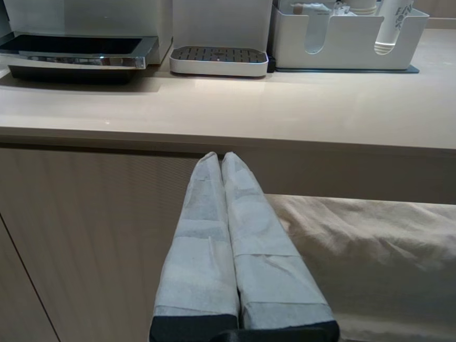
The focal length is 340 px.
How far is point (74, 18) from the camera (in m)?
0.644
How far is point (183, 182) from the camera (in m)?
0.521
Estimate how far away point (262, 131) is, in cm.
48.6
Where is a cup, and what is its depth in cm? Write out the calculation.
Location: (394, 9)
Edges: (379, 8), (404, 20)
Apparent size = sqrt((404 - 379)^2 + (20 - 8)^2) = 28 px
Physical size: about 5.2 cm
Distance = focal length * physical size / apparent size = 340 * 5.2 / 28 = 63.1 cm
